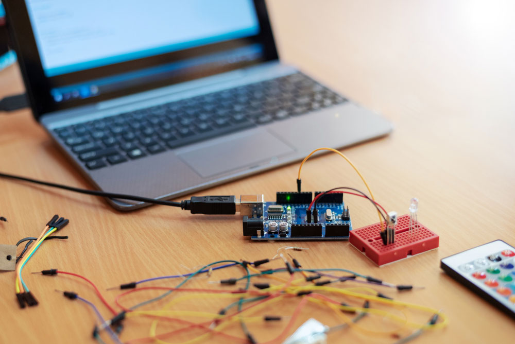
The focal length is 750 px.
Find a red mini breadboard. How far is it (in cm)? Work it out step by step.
Location: (400, 244)
Endpoints: (350, 243), (438, 239)
Apparent span = √((438 - 350)² + (243 - 239)²) = 88 px
Real span ≈ 5.5 cm
Depth = focal length × real span / apparent span = 750 × 5.5 / 88 = 46.9 cm
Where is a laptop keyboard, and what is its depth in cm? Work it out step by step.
Location: (194, 120)
Endpoints: (66, 144), (342, 97)
Apparent span = √((342 - 66)² + (144 - 97)²) = 280 px
Real span ≈ 22.8 cm
Depth = focal length × real span / apparent span = 750 × 22.8 / 280 = 61.1 cm
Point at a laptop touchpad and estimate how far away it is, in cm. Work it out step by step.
Location: (235, 153)
Endpoints: (183, 160), (290, 147)
Apparent span = √((290 - 183)² + (160 - 147)²) = 108 px
Real span ≈ 8.2 cm
Depth = focal length × real span / apparent span = 750 × 8.2 / 108 = 56.9 cm
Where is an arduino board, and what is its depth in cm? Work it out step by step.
Location: (297, 220)
Endpoints: (243, 223), (349, 215)
Apparent span = √((349 - 243)² + (223 - 215)²) = 106 px
Real span ≈ 7.0 cm
Depth = focal length × real span / apparent span = 750 × 7.0 / 106 = 49.5 cm
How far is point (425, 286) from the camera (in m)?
0.445
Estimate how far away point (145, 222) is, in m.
0.508
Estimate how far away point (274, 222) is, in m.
0.492
